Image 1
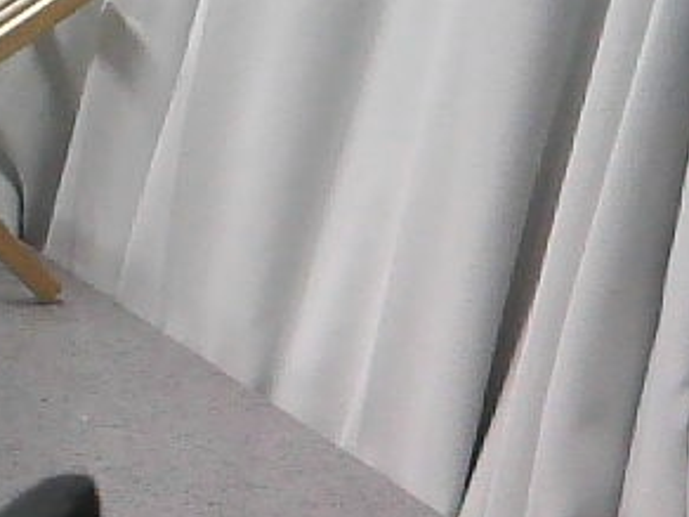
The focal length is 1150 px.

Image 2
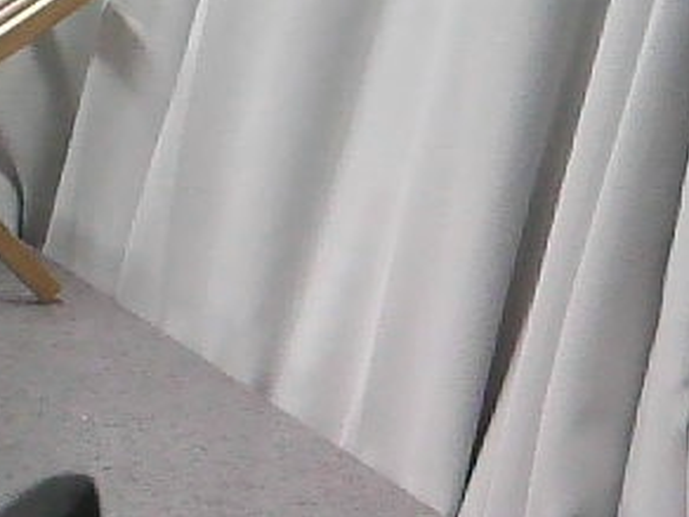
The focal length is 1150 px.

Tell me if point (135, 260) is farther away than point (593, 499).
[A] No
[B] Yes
B
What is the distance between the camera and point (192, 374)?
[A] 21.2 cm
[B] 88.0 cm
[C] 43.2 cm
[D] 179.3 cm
B
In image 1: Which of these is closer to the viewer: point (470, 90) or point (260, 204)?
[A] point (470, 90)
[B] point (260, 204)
A
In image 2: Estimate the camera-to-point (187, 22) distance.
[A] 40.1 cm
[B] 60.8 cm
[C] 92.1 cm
C
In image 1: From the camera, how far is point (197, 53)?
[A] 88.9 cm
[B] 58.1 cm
A
